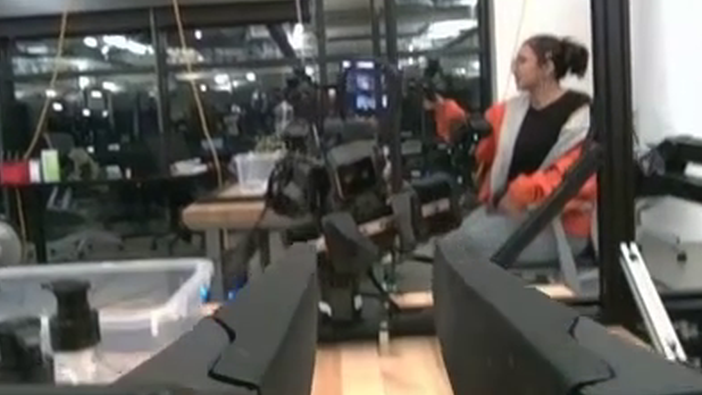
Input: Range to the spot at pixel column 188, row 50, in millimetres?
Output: 4273
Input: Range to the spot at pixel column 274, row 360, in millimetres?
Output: 65
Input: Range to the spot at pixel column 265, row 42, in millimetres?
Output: 4250
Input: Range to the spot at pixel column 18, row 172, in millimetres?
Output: 4083
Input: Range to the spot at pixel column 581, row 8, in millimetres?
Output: 3902
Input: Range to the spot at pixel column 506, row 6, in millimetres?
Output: 4014
